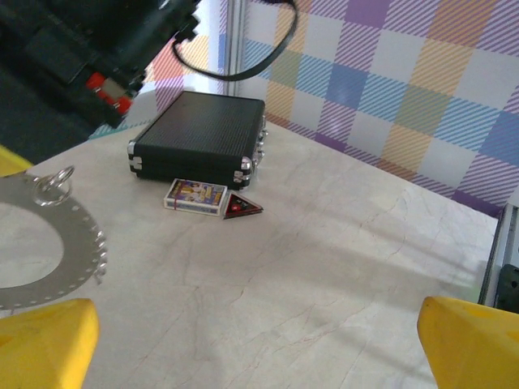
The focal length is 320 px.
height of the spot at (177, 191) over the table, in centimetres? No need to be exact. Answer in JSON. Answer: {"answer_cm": 2}
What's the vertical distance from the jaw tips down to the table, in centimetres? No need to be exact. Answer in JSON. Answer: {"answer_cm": 24}
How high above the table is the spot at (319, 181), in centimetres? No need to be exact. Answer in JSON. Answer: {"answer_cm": 0}
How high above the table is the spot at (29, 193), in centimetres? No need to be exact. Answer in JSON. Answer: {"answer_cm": 20}
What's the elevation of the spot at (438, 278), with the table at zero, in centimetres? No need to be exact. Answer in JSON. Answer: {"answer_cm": 0}
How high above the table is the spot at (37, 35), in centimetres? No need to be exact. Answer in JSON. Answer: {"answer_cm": 29}
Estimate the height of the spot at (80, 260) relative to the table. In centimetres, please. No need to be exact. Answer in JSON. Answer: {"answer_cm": 13}
